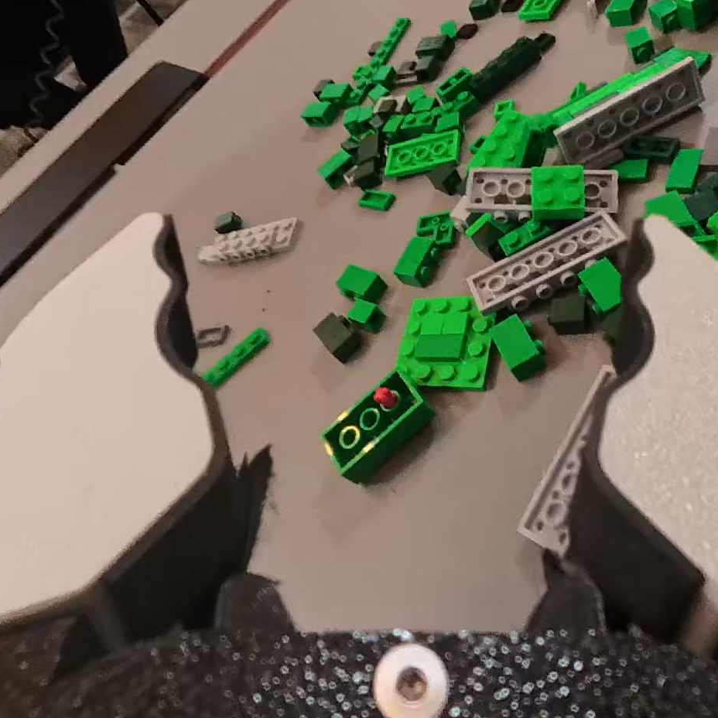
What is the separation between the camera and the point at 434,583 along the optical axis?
169mm

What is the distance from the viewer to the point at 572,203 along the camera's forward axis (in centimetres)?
17.9

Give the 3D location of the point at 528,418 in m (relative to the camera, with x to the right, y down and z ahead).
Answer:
(0.048, 0.014, 0.174)

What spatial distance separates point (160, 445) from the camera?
0.08m

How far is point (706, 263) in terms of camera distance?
0.334 feet

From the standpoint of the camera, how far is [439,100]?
25.7cm

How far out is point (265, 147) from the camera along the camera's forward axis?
325 mm

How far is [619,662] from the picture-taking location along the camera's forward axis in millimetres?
55

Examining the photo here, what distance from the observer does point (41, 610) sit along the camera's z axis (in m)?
0.07

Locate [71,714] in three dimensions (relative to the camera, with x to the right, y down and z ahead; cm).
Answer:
(-2.1, 2.6, 5.5)

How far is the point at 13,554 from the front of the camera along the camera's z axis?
0.07 m

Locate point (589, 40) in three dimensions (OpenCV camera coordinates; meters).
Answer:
(0.096, -0.133, 0.230)
